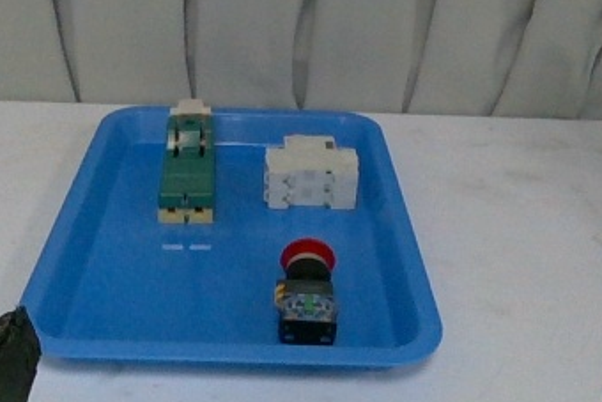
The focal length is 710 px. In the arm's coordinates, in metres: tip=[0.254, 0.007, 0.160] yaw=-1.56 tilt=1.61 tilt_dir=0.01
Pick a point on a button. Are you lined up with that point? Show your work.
Button: pixel (308, 296)
Where the gripper would land if it went straight down: below the image
Offset right in the image ≈ 0.037 m
Offset up in the image ≈ 0.279 m
Image right, in the arm's axes = (cos(yaw), sin(yaw)) = (cos(-1.56), sin(-1.56)) = (0.011, -1.000)
Image up, in the arm's axes = (-sin(yaw), cos(yaw)) = (1.000, 0.011)
Move = offset right × image right + offset up × image up = 0.037 × (0.011, -1.000) + 0.279 × (1.000, 0.011) = (0.279, -0.034) m
New position = tip + move = (0.254, 0.007) + (0.279, -0.034) = (0.533, -0.027) m
Distance to move = √(0.279² + (-0.034)²) = 0.281 m
Lined up (within 0.02 m)? 0.281 ≥ 0.02, so no
